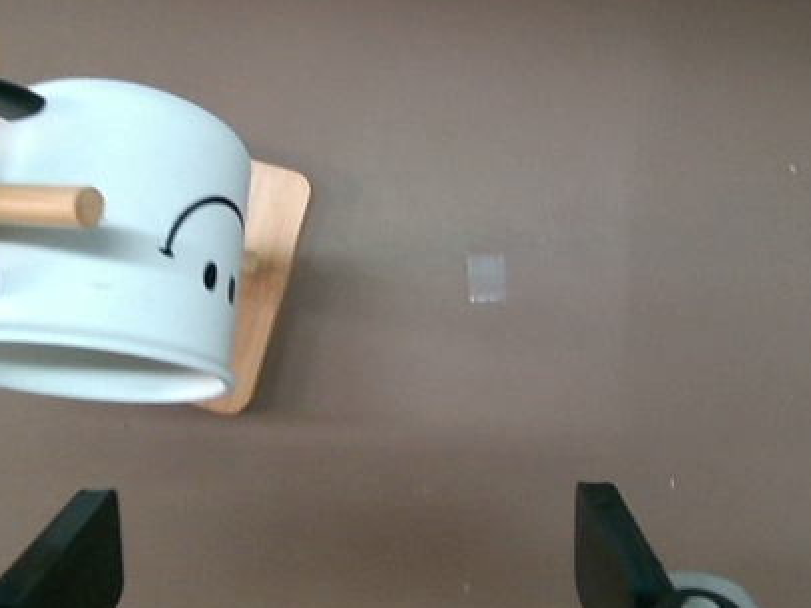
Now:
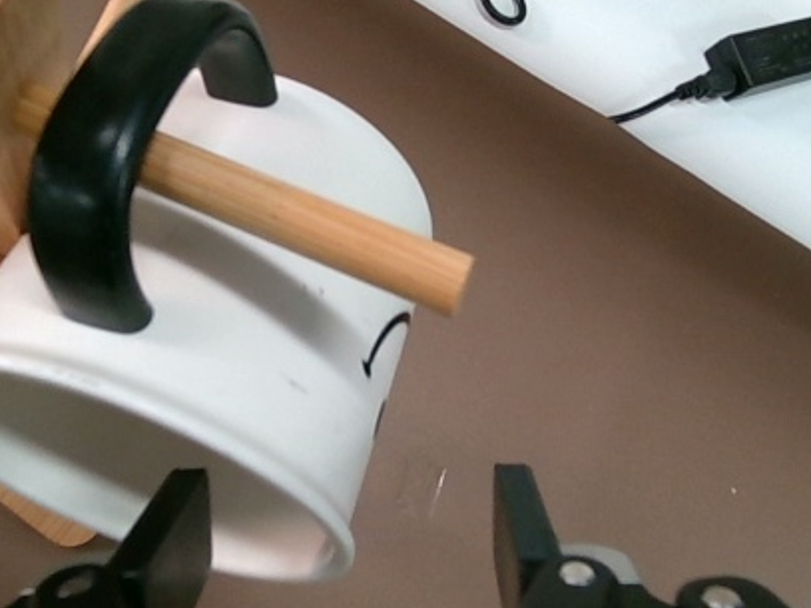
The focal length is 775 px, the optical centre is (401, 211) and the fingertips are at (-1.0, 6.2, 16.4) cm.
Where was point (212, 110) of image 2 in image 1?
[11, 130]
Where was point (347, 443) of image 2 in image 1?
[165, 305]
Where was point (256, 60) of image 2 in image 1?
out of view
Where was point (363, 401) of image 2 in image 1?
[170, 274]
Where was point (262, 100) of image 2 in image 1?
[34, 109]
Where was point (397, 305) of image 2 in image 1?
[188, 200]
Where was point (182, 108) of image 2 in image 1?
out of view
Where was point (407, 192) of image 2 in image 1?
[164, 120]
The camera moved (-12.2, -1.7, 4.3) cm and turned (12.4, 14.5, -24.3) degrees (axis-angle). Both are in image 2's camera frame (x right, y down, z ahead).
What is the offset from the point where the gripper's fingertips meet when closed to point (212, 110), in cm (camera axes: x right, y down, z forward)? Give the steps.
In image 1: (11, 130)
Lens distortion: small
Without the rotation = (11, 130) rotated by (-12.4, -14.5, 24.3) degrees = (-210, 73)
Disparity in x = -210 − 212 = -422 px
Pixels from centre = -210 − 401 = -611 px
Depth = (focal length × move right − pixels from centre × move ahead) ÷ disparity = (775 × (-12.2) − (-611) × 4.3) ÷ (-422) = (-9455 − (-2627.3)) ÷ (-422) = -6827.7 ÷ (-422) = 16.2 cm
Right of the camera = (x − centre x) × depth ÷ focal length = (212 − 401) × 16.2 ÷ 775 = -4.0 cm
Down from the camera = (y − centre y) × depth ÷ focal length = (110 − 211) × 16.2 ÷ 775 = -2.1 cm
From the fingertips = (right, down, depth) − fingertips = (-4.0, -2.1, 16.2) − (-1.0, 6.2, 16.4) = (-3.0, -8.3, -0.2) cm
Would the fingertips close on that exact spot? no
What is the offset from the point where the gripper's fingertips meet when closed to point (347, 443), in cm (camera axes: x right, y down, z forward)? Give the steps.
In image 1: (165, 305)
Lens distortion: small
Without the rotation = (165, 305) rotated by (-12.4, -14.5, 24.3) degrees = (-143, 329)
Disparity in x = -143 − 347 = -490 px
Pixels from centre = -143 − 401 = -544 px
Depth = (focal length × move right − pixels from centre × move ahead) ÷ disparity = (775 × (-12.2) − (-544) × 4.3) ÷ (-490) = (-9455 − (-2339.2)) ÷ (-490) = -7115.8 ÷ (-490) = 14.5 cm
Right of the camera = (x − centre x) × depth ÷ focal length = (347 − 401) × 14.5 ÷ 775 = -1.0 cm
Down from the camera = (y − centre y) × depth ÷ focal length = (443 − 211) × 14.5 ÷ 775 = 4.3 cm
From the fingertips = (right, down, depth) − fingertips = (-1.0, 4.3, 14.5) − (-1.0, 6.2, 16.4) = (0.0, -1.9, -1.9) cm
Would the fingertips close on that exact spot? no
